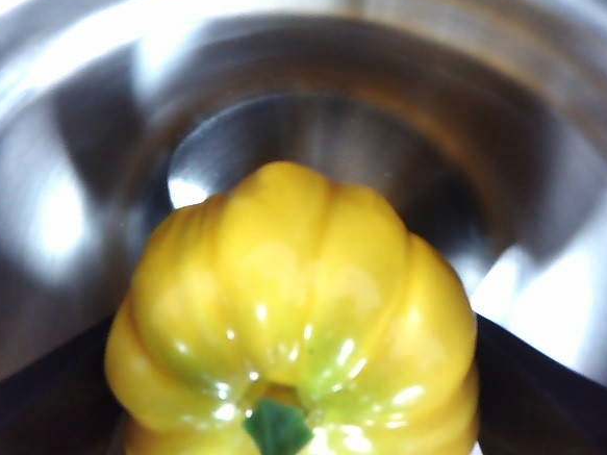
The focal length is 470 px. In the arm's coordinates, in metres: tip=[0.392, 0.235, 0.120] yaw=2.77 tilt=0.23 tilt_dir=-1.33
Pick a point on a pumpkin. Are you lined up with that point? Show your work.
Pumpkin: pixel (295, 321)
Where the gripper would land: (296, 316)
Error right in the picture ≈ 0.004 m
Error up in the picture ≈ 0.019 m
Picture right, in the arm's axes = (cos(yaw), sin(yaw)) = (cos(2.77), sin(2.77)) = (-0.932, 0.363)
Picture up, in the arm's axes = (-sin(yaw), cos(yaw)) = (-0.363, -0.932)
Move = error right * picture right + error up * picture up = 0.004 * (-0.932, 0.363) + 0.019 * (-0.363, -0.932) = (-0.011, -0.016) m
Goal = tip + move = (0.392, 0.235) + (-0.011, -0.016) = (0.381, 0.219) m
Length of the move = sqrt((-0.011)^2 + (-0.016)^2) = 0.019 m
Lined up (within 0.02 m)? 0.019 < 0.02, so yes
